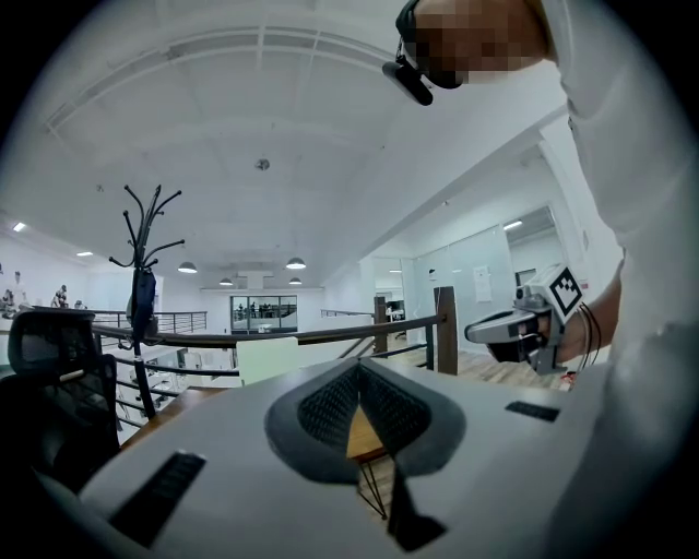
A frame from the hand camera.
[request] Which one is farther, camera-wise: the spot at pixel 366,262 or the spot at pixel 238,285?
[reply] The spot at pixel 238,285
[request] How far does the camera sit from the spot at pixel 350,142? I need it in m.
[reply] 2.1 m
[request] Is the spot at pixel 445,345 nearer to the point the photo was taken from than the spot at pixel 451,244?
[reply] Yep
[request] Depth of the spot at pixel 245,229 from the viewer? I need it in m.
[reply] 4.2 m
[request] What's the z-distance of the spot at pixel 270,223 from the camera? I need it in m.
[reply] 4.1 m
[request] Roughly how far is the spot at pixel 451,244 from the spot at pixel 238,285 in the actual scene? I need it in m.
[reply] 7.5 m
